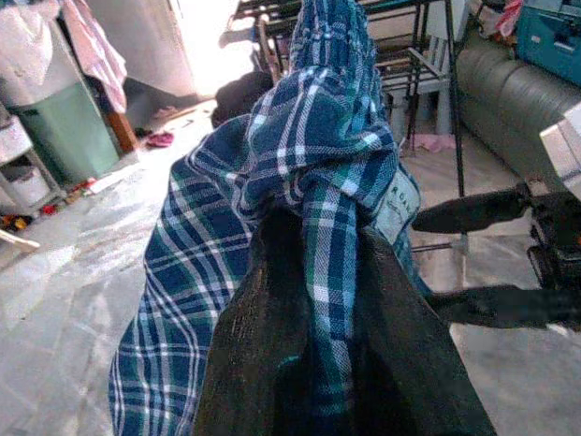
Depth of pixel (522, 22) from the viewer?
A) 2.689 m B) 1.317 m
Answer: B
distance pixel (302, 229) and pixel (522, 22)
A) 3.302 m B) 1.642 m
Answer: B
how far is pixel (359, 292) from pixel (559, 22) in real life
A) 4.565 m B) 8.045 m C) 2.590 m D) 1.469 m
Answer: D
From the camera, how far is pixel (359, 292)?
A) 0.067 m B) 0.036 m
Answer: A
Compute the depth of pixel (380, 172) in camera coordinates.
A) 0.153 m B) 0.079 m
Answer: B
